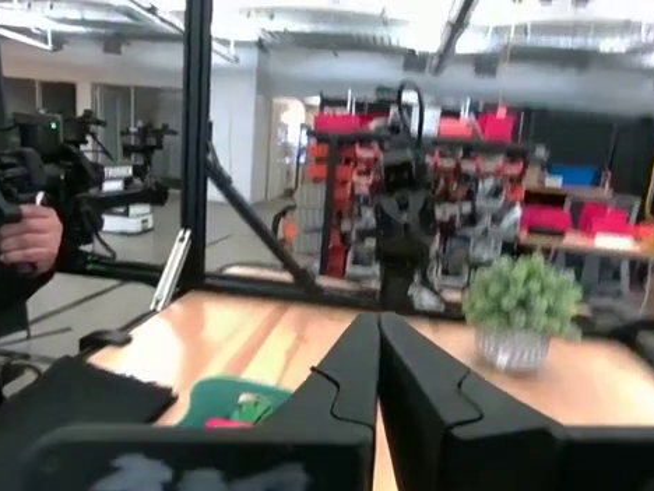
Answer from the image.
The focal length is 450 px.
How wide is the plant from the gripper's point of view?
5.2 inches
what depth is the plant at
21.1 inches
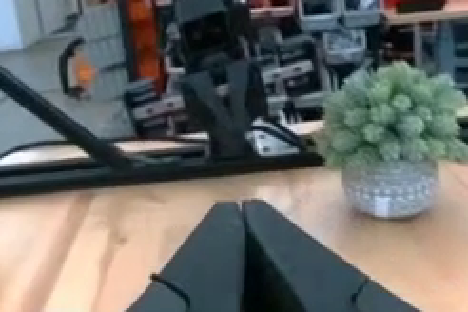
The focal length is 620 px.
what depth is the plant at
21.7 inches
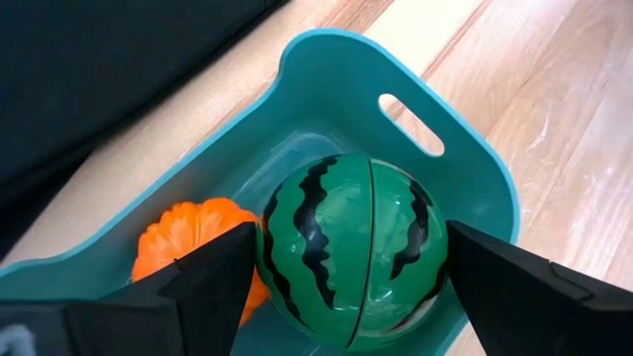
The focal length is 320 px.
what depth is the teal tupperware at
6.2 inches
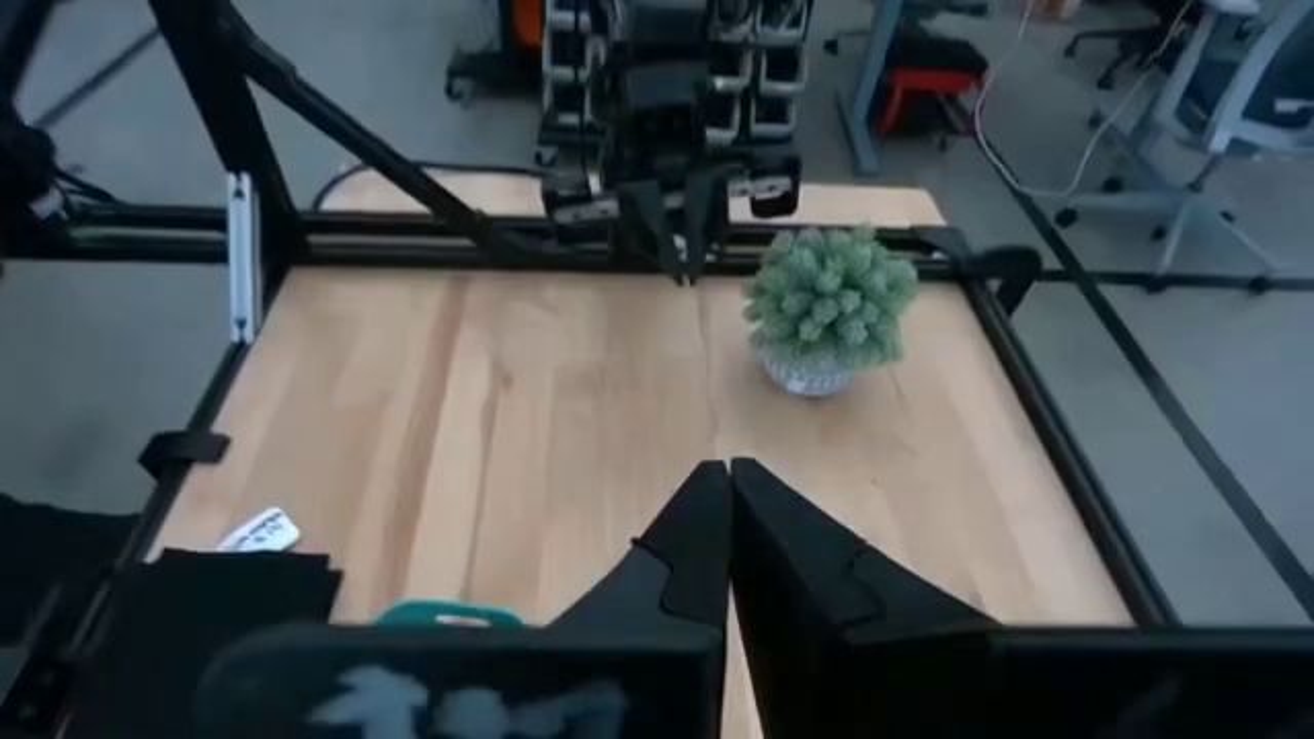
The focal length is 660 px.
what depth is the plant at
20.2 inches
